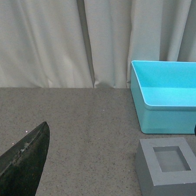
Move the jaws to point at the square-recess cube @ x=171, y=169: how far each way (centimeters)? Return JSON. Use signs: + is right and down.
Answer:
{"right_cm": 10.6, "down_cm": 19.5}
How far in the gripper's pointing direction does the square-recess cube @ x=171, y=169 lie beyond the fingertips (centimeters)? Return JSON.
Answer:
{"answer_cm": 11.3}
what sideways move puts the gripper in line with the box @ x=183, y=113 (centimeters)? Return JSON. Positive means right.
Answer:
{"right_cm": 17.2}
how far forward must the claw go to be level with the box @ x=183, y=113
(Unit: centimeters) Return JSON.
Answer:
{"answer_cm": 24.2}
